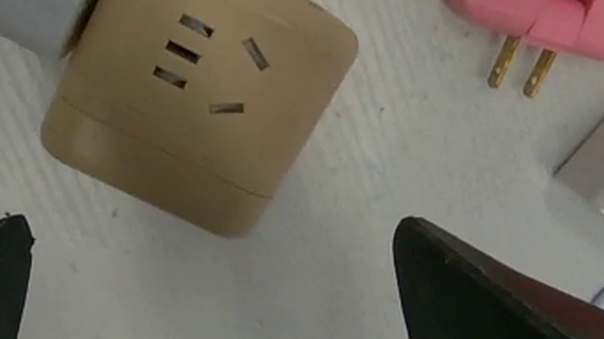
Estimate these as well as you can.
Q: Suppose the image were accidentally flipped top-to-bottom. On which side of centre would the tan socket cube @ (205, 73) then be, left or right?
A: left
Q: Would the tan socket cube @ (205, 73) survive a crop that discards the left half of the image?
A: no
